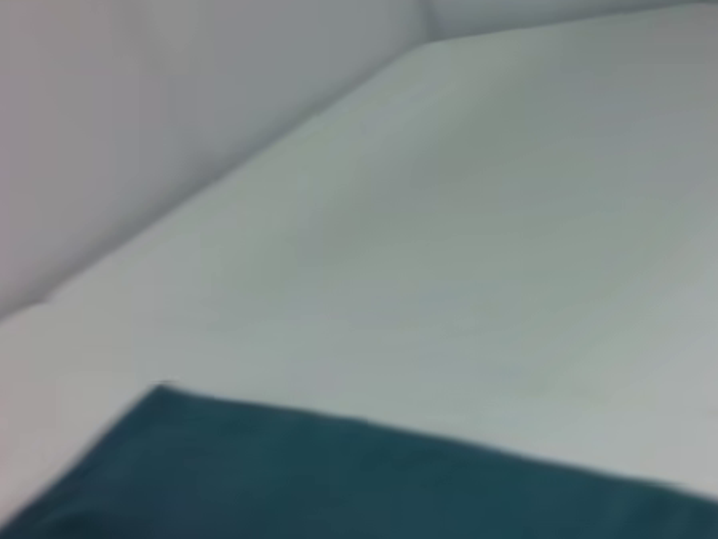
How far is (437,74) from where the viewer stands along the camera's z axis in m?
1.103

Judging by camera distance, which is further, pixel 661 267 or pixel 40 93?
pixel 40 93

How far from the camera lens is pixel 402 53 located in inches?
48.62

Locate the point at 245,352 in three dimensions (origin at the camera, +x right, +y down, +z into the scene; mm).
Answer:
(-78, 57, 678)

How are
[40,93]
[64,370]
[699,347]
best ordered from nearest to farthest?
[699,347] → [64,370] → [40,93]

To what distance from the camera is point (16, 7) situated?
0.911m

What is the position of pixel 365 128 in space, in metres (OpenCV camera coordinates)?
(0.007, -0.150, 1.028)

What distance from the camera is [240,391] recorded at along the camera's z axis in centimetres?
63.4

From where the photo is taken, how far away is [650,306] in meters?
0.538

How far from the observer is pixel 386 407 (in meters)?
0.552

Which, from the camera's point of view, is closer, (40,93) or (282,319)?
(282,319)

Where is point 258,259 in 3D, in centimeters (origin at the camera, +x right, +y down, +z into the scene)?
(-8.4, -0.8, 82.1)

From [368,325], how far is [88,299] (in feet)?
1.128

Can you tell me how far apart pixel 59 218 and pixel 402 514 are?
616mm

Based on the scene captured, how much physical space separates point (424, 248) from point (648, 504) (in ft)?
1.109

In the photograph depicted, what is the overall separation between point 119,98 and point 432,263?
45.1 cm

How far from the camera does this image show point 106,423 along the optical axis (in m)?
0.667

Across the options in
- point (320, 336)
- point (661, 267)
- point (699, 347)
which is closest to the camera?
point (699, 347)

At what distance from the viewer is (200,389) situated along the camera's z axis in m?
0.656

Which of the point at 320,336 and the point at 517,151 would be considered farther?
the point at 517,151

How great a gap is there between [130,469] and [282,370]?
112 millimetres

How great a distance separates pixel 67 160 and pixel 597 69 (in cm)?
51.8

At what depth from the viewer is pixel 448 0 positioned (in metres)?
1.205
